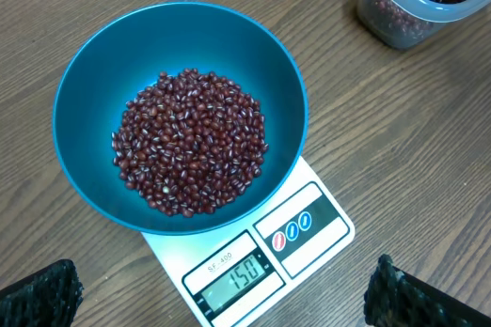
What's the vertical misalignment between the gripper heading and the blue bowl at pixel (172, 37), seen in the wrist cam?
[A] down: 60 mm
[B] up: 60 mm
[B] up: 60 mm

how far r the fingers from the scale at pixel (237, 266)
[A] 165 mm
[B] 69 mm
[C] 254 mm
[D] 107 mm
[A] 165 mm

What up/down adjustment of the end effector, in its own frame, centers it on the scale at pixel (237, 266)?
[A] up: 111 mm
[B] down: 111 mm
[B] down: 111 mm

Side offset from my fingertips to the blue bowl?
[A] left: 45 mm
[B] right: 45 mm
[A] left: 45 mm

